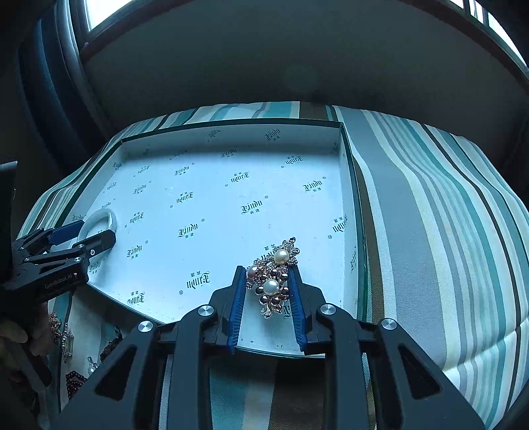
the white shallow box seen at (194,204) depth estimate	0.185 m
